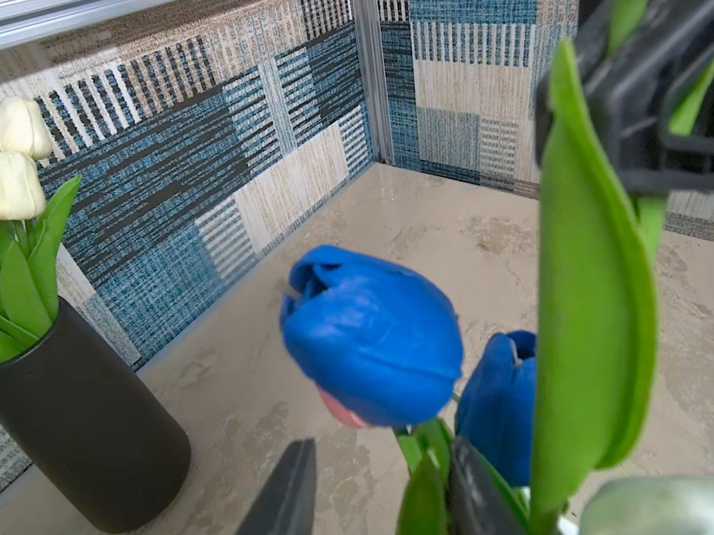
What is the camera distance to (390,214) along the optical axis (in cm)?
71.9

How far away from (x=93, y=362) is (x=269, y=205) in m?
0.39

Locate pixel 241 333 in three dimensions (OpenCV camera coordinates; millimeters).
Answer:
(-153, 79, 580)

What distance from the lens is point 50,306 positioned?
0.32m

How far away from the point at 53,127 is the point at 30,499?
356 mm

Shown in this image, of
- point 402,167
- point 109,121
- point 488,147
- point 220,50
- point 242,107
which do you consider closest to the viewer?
point 109,121

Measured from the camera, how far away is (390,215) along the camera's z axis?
720 millimetres

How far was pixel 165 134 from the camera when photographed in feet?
1.73

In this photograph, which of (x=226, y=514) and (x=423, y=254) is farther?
(x=423, y=254)

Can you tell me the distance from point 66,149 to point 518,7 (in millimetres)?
608

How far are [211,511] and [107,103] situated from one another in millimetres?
411

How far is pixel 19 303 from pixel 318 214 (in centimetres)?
49.7

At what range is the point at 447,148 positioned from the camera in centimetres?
80.3

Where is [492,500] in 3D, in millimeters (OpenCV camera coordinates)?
(24, 38, 76)

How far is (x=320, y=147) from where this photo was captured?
74.8 centimetres

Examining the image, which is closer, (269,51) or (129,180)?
(129,180)

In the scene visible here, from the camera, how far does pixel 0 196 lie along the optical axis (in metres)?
0.27

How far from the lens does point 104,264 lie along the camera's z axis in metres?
0.52

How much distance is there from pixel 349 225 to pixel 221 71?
29.4cm

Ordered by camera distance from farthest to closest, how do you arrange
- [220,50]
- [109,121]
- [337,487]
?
[220,50], [109,121], [337,487]

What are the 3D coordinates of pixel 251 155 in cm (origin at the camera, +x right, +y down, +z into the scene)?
(-16.1, -16.4, 63.8)

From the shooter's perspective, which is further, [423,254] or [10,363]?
[423,254]

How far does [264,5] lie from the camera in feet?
1.89
